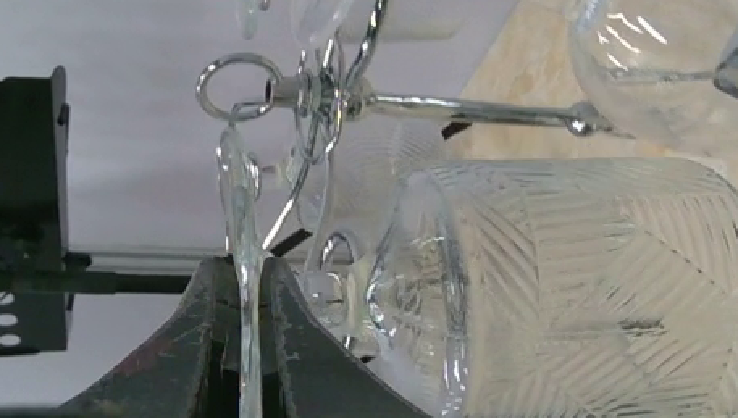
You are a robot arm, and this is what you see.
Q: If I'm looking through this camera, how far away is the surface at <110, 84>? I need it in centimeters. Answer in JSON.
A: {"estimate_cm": 74.4}
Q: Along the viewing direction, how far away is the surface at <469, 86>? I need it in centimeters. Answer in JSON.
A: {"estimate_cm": 83.4}
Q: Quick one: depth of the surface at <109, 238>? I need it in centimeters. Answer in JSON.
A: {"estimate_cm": 98.5}
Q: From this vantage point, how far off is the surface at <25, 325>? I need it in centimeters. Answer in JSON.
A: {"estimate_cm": 70.6}
